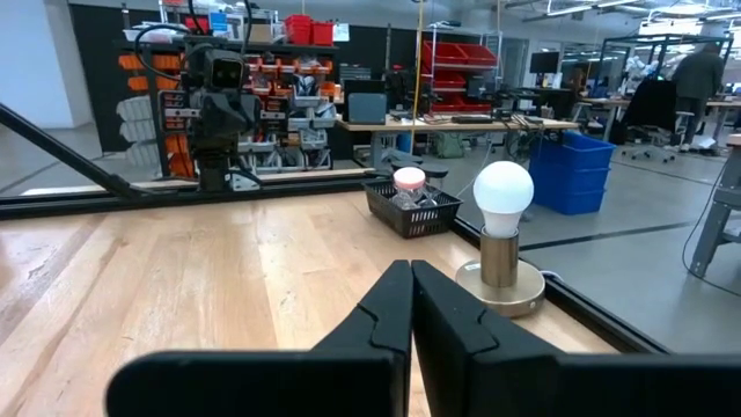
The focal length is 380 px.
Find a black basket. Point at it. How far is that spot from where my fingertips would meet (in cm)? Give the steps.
Where the fingertips would meet: pixel (408, 273), depth: about 10.9 cm
Black basket: pixel (420, 221), depth: about 57.8 cm
Forward = object depth - fingertip depth = 57.8 - 10.9 = 46.9 cm
Right of the fingertips: about 6.4 cm
Down from the fingertips: about 0.0 cm
Distance = sqrt(forward^2 + right^2 + down^2) = sqrt(46.9^2 + 6.4^2 + 0.0^2) = 47.3 cm
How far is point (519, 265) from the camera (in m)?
0.44
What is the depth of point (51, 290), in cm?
42.2
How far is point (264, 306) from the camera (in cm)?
40.6
